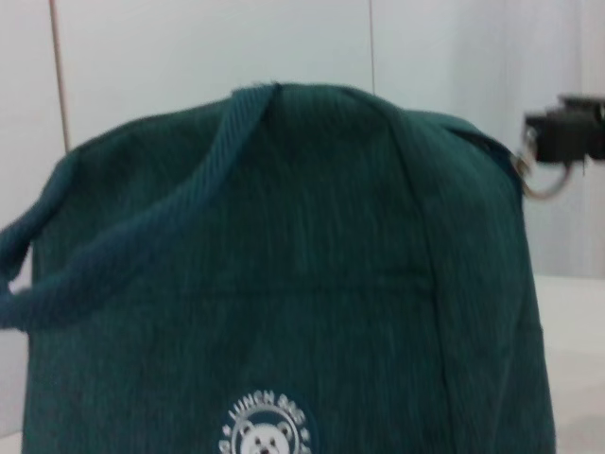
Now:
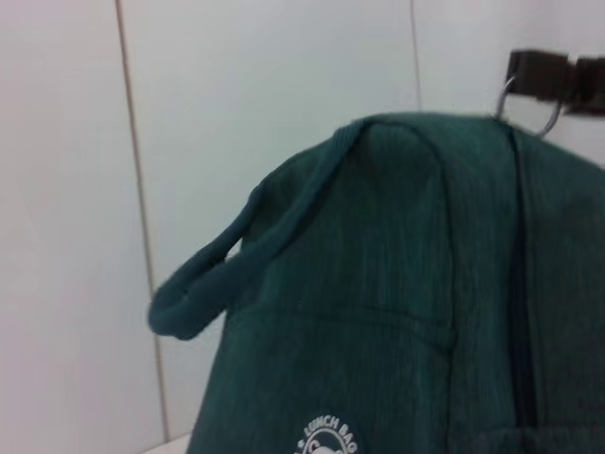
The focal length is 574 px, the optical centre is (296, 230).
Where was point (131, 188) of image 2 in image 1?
[57, 124]
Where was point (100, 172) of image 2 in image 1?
[20, 104]
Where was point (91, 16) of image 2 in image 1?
out of view
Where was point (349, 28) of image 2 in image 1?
out of view
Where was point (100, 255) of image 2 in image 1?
[20, 198]
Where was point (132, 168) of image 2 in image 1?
[58, 102]
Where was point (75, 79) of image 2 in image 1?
out of view
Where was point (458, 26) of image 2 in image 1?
out of view
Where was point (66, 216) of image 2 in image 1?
out of view
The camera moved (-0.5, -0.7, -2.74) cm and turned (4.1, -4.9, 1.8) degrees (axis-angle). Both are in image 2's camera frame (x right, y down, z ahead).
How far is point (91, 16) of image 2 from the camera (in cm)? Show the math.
Match in image 1: out of view, so can't triangulate
Estimated depth ~ 43.3 cm
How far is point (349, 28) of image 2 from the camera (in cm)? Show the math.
Match in image 1: out of view, so can't triangulate
Estimated depth ~ 61.9 cm
